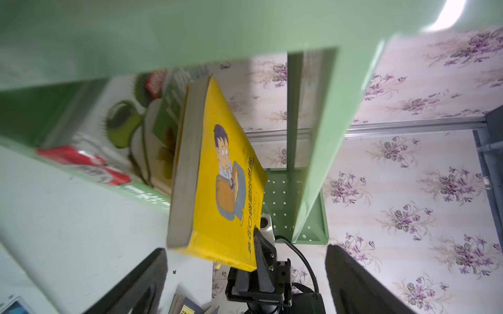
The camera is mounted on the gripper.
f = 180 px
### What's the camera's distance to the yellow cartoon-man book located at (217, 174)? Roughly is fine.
roughly 14 centimeters

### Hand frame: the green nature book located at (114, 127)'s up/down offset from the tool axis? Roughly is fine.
5 centimeters up

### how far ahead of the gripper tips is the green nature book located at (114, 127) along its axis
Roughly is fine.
roughly 4 centimeters

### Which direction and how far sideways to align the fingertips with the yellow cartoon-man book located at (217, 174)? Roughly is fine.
2 centimeters left

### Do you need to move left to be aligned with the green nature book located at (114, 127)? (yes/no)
yes

